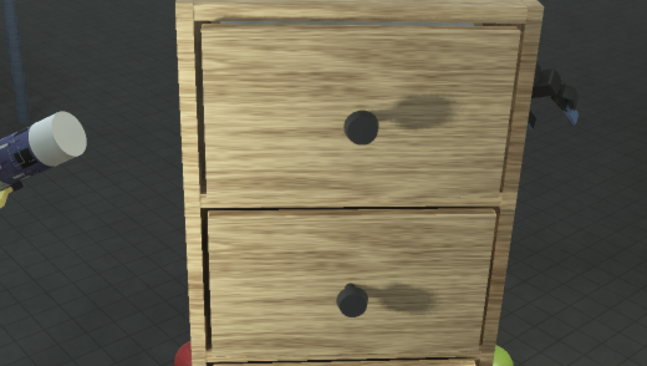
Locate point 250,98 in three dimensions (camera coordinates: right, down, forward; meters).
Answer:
(-0.057, -0.066, 0.702)

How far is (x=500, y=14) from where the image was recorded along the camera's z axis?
0.698 meters

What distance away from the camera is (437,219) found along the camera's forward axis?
76.4cm

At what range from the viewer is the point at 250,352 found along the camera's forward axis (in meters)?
0.813

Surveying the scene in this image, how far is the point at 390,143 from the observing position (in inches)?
28.67

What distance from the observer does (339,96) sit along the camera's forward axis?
2.318ft

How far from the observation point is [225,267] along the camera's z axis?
770mm

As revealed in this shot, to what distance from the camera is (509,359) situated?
128.0 cm

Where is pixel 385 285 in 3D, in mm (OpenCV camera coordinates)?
(55, 91, 791)

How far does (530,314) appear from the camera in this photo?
148.0 cm

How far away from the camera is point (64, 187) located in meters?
1.839
